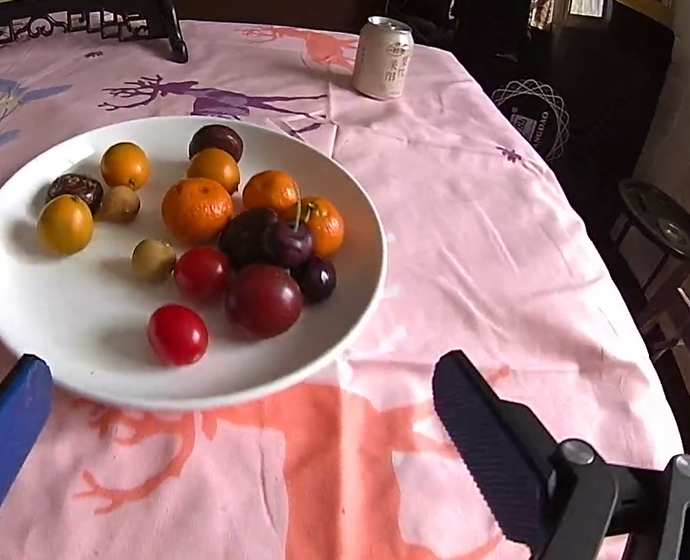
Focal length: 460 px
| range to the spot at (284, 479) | 20cm |
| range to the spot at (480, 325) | 29cm |
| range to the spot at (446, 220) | 36cm |
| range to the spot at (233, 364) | 23cm |
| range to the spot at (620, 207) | 126cm |
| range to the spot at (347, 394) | 24cm |
